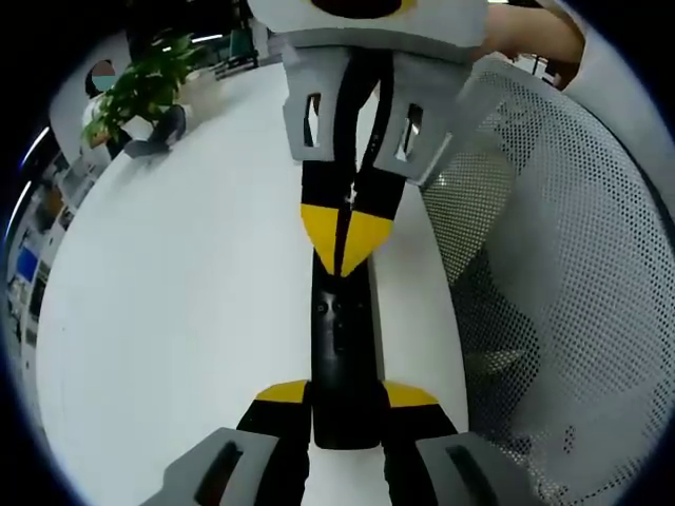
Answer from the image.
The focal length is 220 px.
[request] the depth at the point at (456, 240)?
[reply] Looks like 222mm.
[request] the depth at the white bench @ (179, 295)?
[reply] Looks like 157mm.
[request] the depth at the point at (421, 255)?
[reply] Looks like 169mm.
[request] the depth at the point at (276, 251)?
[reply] Looks like 175mm.
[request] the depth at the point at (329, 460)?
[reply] Looks like 102mm.
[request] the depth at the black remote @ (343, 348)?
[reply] Looks like 130mm.
